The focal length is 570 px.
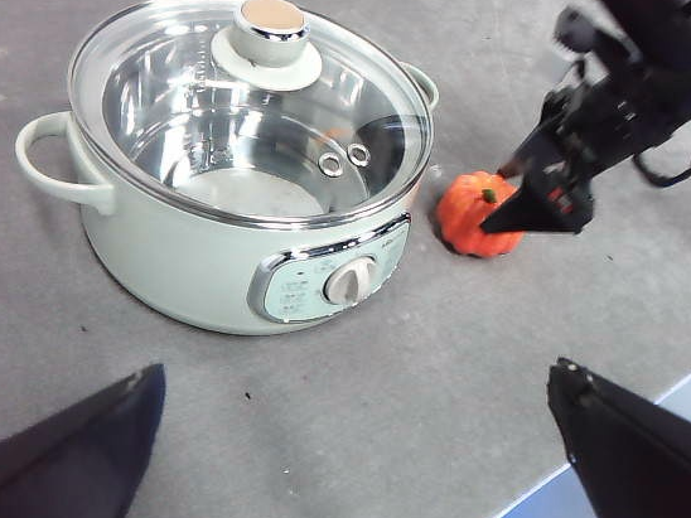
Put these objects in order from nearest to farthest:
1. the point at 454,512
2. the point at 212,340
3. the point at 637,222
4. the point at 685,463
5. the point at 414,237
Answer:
the point at 685,463 < the point at 454,512 < the point at 212,340 < the point at 414,237 < the point at 637,222

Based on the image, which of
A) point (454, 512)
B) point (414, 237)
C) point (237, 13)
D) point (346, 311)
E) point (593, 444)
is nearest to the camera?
point (593, 444)

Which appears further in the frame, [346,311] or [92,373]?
[346,311]

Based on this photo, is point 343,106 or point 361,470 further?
point 343,106

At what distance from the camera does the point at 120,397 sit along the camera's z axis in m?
0.111

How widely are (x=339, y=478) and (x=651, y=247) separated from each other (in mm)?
428

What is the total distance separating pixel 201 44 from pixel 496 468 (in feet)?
1.246

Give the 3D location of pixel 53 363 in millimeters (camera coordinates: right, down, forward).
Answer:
(-196, 70, 391)

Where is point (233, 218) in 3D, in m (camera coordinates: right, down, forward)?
(-0.062, -0.022, 0.319)

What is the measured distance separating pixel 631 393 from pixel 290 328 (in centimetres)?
31.6

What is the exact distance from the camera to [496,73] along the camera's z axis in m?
0.754

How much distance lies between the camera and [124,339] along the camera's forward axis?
412mm

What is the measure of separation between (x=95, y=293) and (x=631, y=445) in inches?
15.97

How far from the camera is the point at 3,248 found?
437 millimetres

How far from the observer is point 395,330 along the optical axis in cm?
46.8

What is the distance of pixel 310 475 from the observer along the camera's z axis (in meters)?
0.380

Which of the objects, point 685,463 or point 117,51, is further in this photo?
point 117,51

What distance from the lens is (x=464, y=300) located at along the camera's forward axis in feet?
1.655

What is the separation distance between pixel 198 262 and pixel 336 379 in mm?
144

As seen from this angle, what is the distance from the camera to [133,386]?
115 millimetres

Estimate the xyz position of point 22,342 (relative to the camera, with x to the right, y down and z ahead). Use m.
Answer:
(-0.219, 0.057, 0.396)

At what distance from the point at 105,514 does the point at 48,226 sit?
0.406 m

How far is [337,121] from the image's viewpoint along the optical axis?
482mm
